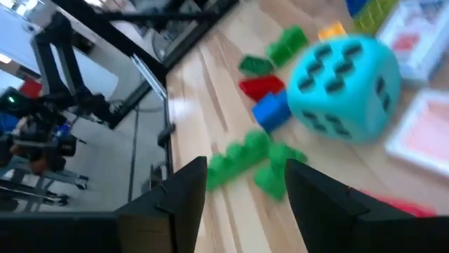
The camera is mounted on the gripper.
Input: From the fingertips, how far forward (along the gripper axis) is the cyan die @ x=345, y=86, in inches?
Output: Approximately 4 in.
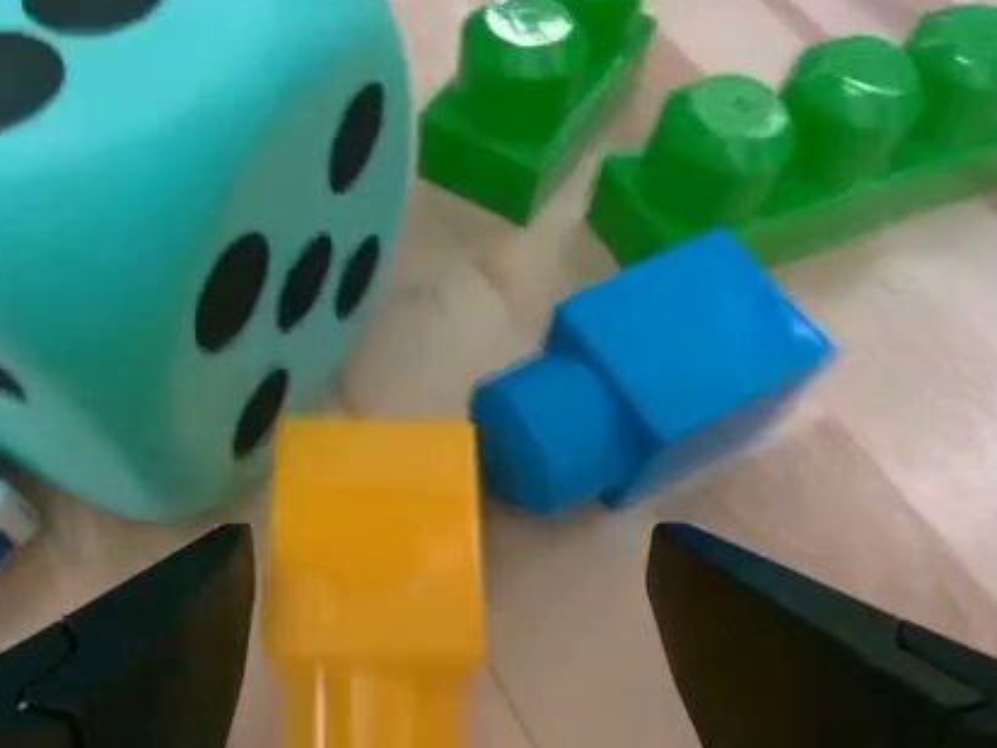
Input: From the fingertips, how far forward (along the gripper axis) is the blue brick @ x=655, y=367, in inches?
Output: Approximately 1 in.
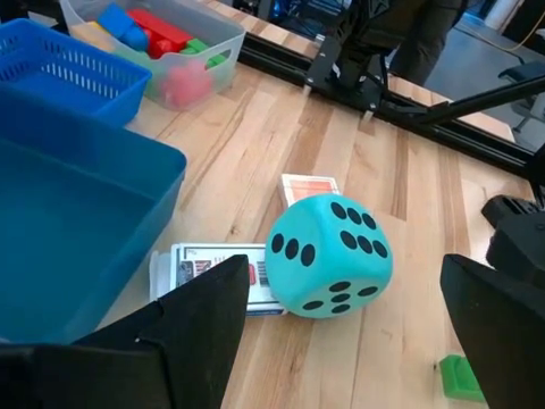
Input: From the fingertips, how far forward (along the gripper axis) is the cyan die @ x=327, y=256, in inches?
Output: Approximately 6 in.
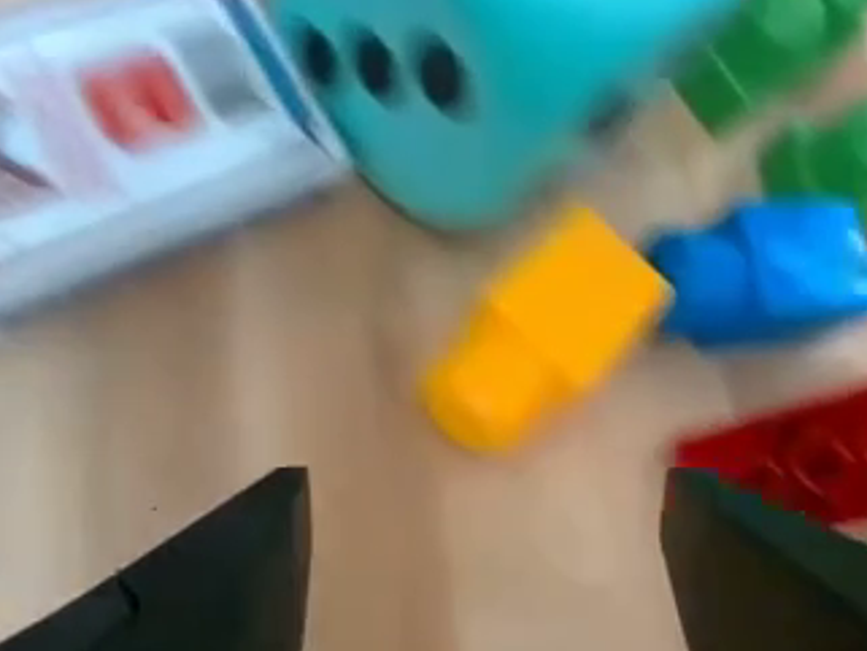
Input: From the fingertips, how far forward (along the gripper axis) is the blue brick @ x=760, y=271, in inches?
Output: Approximately 5 in.
